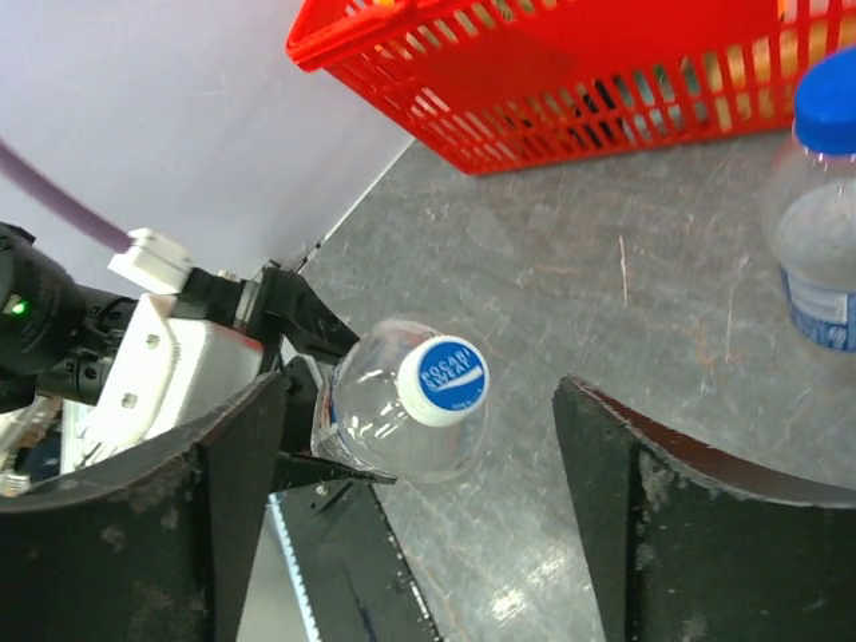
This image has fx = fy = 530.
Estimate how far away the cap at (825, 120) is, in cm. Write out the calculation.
Real size ≈ 2.9 cm
Opposite edges: (825, 60), (825, 153)
Apparent size = 153 - 60 = 93 px
Distance = focal length × real size / apparent size = 530 × 2.9 / 93 = 16.5 cm
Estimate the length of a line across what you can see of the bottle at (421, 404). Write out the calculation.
Real size ≈ 7.2 cm
Opposite edges: (328, 378), (485, 423)
Apparent size = √((485 - 328)² + (423 - 378)²) = 163 px
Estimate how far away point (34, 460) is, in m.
2.656
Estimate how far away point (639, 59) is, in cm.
36.5
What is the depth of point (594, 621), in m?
0.357
